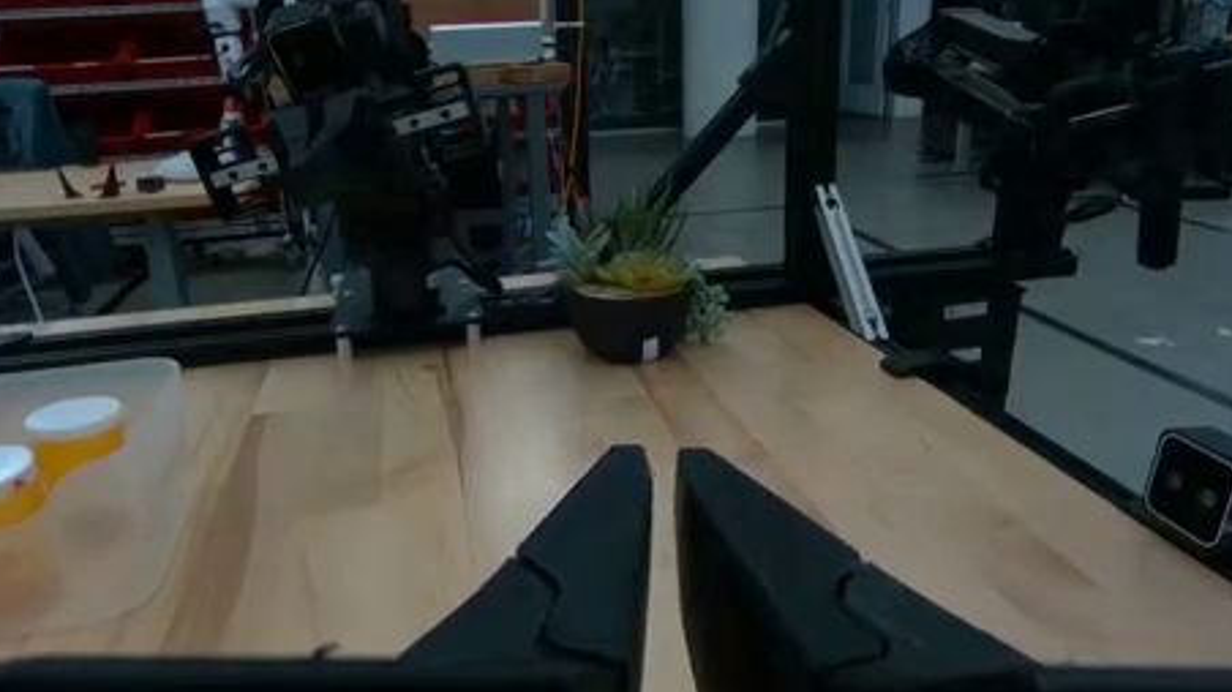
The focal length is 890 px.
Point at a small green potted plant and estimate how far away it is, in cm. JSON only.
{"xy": [647, 303], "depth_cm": 65.5}
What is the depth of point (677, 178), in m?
0.762
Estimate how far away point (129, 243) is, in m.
3.571
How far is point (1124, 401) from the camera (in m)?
2.516
